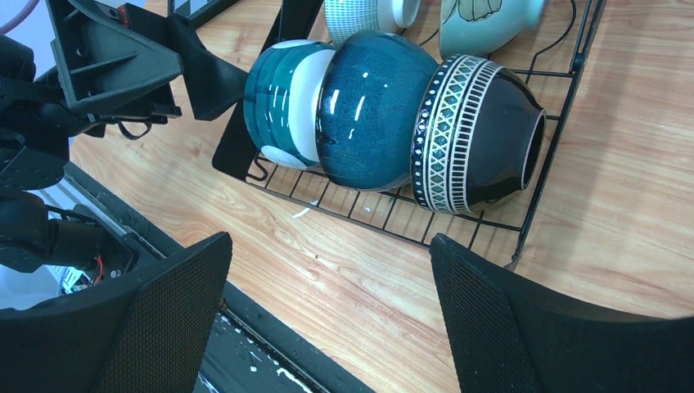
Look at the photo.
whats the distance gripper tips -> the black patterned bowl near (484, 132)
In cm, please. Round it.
11
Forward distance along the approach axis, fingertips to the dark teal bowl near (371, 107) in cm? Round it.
10
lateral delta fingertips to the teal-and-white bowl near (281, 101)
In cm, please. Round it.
left by 4
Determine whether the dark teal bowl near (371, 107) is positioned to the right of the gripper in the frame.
Yes.
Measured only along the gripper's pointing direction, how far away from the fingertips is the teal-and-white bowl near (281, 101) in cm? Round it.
15
